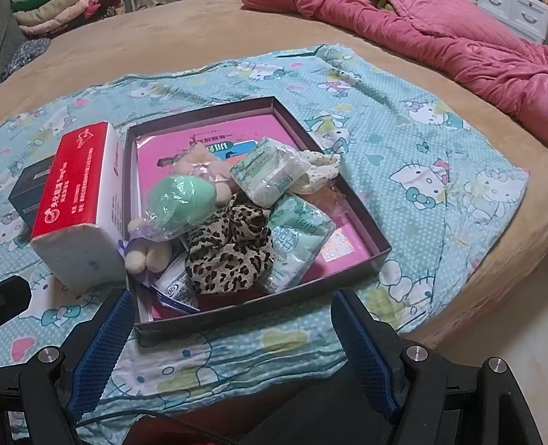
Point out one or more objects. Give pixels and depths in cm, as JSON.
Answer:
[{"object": "pink quilt", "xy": [462, 36], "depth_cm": 57.5}, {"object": "leopard-print cloth", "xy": [229, 255], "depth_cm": 22.4}, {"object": "dark blue carton", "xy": [27, 191], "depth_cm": 27.0}, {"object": "red tissue pack", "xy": [78, 198], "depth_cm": 22.6}]

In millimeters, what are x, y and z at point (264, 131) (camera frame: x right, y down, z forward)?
(-12, -129, 418)

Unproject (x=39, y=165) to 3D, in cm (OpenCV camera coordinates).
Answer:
(-30.4, -7.3, 30.6)

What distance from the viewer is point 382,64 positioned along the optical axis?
2.035ft

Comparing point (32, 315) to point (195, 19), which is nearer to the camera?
point (32, 315)

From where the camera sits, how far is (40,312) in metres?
0.23

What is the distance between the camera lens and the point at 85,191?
9.12 inches

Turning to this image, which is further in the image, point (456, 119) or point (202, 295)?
point (456, 119)

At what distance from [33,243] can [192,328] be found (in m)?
0.16

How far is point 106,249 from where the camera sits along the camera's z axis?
0.23 meters

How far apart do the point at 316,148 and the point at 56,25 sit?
76.18 inches

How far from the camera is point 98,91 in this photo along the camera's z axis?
0.56 m

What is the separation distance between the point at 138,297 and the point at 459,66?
0.76 metres

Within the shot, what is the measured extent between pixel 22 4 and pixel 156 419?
222.1 centimetres

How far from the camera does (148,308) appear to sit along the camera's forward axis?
0.24 metres

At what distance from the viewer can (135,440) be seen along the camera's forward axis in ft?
0.70

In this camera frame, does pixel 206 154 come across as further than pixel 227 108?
No

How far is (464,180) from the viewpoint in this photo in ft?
1.14
